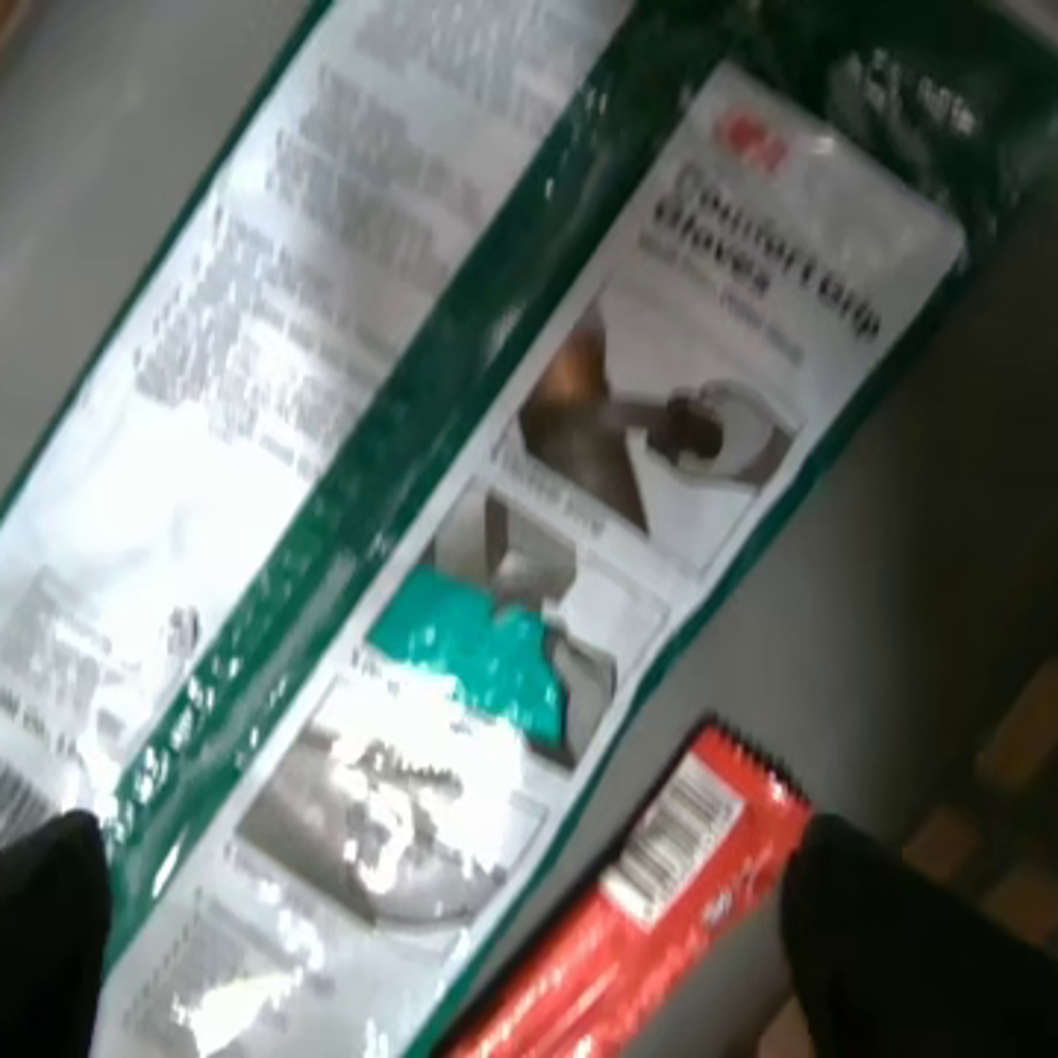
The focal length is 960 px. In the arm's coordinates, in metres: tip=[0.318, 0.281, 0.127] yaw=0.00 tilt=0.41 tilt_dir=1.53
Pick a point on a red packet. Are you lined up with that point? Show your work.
Red packet: at (715, 836)
Where the gripper would land: (425, 677)
Error right in the image: about 0.060 m
Error up in the image: about -0.035 m
Image right, in the arm's axes = (cos(yaw), sin(yaw)) = (cos(0.00), sin(0.00)) = (1.000, 0.000)
Image up, in the arm's axes = (-sin(yaw), cos(yaw)) = (0.000, 1.000)
Move = error right * image right + error up * image up = 0.060 * (1.000, 0.000) + (-0.035) * (0.000, 1.000) = (0.060, -0.035) m
Target = tip + move = (0.318, 0.281) + (0.060, -0.035) = (0.378, 0.246) m
Length of the move = sqrt(0.060^2 + (-0.035)^2) = 0.069 m
Lined up (within 0.02 m)? 0.069 >= 0.02, so no
